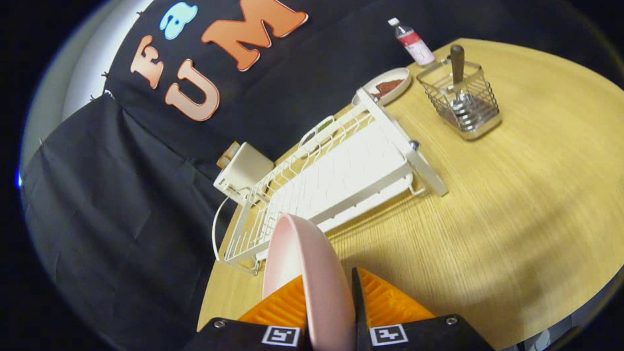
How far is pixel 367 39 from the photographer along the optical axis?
58.9 cm

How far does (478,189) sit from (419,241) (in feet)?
0.318

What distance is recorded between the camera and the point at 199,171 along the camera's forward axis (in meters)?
1.045

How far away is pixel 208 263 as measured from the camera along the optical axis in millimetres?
908

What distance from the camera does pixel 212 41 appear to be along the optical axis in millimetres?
629

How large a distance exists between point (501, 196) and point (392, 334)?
0.203 m

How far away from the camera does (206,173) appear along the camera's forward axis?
106.6cm

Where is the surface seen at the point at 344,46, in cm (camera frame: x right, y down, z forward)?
(9.8, -51.1, 62.3)

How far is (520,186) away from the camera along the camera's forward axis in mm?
149

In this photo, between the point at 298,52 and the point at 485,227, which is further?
the point at 298,52

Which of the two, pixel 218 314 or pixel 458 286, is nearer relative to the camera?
pixel 458 286

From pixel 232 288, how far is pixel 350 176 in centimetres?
43.0

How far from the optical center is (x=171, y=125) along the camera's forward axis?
920 mm

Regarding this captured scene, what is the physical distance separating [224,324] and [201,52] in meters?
0.978

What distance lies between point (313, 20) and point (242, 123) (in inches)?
22.46

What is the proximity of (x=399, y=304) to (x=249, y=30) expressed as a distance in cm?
90.2

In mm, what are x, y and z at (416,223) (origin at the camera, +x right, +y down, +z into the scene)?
(119, 63, 224)

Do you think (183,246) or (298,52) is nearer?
(298,52)

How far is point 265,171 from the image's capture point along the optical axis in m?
0.719

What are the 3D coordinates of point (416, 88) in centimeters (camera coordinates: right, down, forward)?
(25.5, -25.6, 46.0)

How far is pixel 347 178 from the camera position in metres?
0.390

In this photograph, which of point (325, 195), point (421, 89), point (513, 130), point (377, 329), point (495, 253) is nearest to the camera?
point (377, 329)

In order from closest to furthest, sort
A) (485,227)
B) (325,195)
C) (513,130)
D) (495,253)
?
(495,253) < (485,227) < (513,130) < (325,195)
